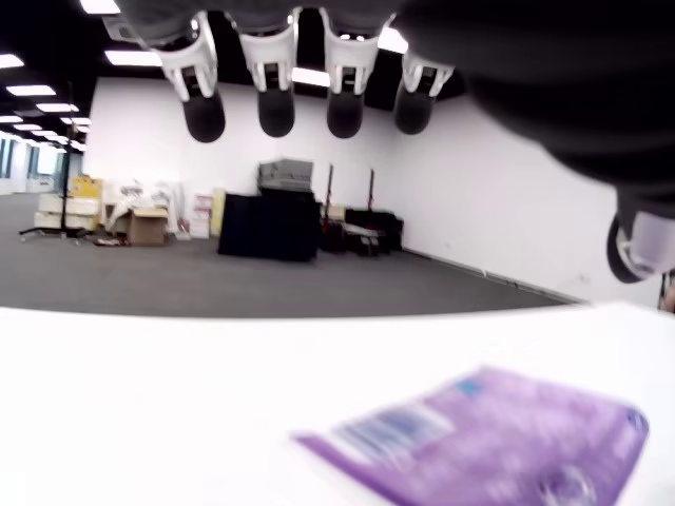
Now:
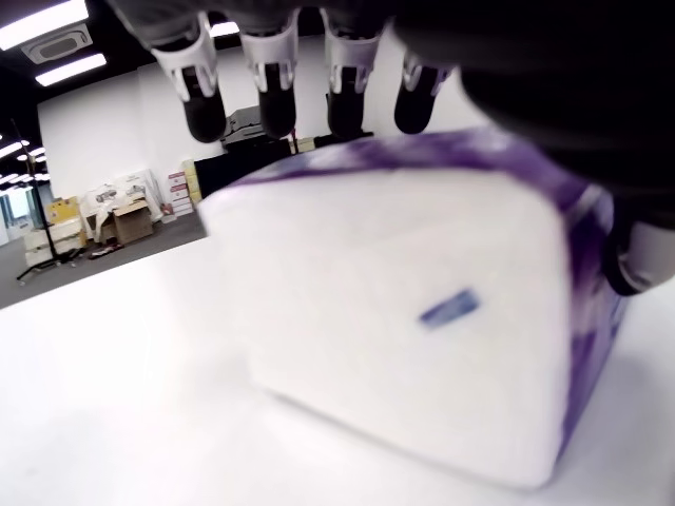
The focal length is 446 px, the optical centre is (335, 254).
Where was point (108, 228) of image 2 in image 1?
[122, 221]
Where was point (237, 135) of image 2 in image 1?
[276, 182]
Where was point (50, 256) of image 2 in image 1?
[58, 225]
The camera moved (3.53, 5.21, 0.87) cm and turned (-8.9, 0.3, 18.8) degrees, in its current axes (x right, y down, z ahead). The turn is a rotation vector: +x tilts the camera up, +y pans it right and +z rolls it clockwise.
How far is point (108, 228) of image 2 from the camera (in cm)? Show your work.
In image 1: (122, 221)
Lens distortion: too large to triangulate
Depth by eye ~ 479.9 cm
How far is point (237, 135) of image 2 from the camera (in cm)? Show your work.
In image 1: (276, 182)
Lens distortion: small
Without the rotation = (276, 182) rotated by (8.9, -0.3, -18.8) degrees = (239, 134)
Parallax in x = 239 - 237 = 2 px, too small to triangulate
Depth by eye ~ 489.6 cm
